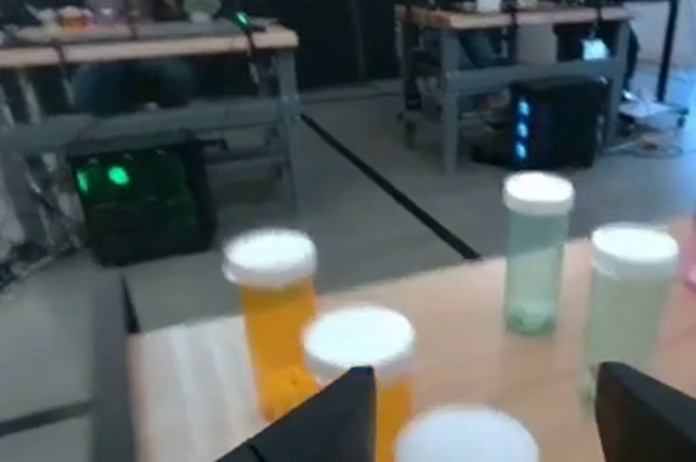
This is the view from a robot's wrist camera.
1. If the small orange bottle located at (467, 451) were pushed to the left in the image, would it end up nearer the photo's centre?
Yes.
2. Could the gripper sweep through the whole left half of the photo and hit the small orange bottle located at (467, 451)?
No.
